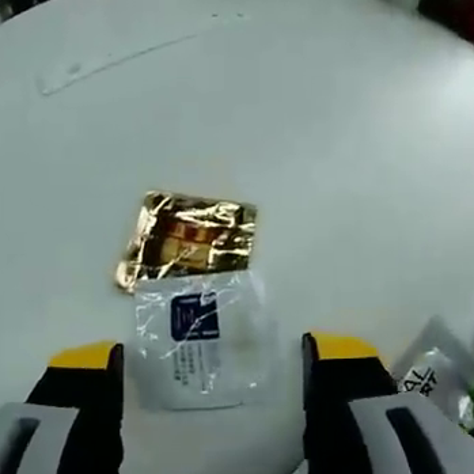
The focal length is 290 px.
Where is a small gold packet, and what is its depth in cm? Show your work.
Position in the image: (185, 234)
Opposite edges: (130, 239), (248, 256)
Apparent size = √((248 - 130)² + (256 - 239)²) = 119 px
Real size ≈ 6.4 cm
Distance = focal length · real size / apparent size = 290 · 6.4 / 119 = 15.6 cm
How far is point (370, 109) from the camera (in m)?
0.214
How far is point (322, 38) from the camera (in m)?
0.296
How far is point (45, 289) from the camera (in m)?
0.137
